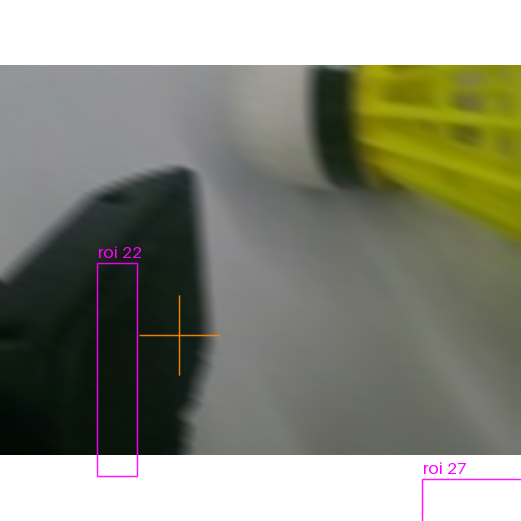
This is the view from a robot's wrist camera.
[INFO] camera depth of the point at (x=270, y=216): 13.3 cm
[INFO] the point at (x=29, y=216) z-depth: 14.0 cm
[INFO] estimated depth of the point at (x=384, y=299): 12.7 cm
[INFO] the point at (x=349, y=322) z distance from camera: 12.7 cm
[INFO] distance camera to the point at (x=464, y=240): 12.7 cm
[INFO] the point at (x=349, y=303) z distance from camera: 12.8 cm
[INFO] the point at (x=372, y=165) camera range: 11.0 cm
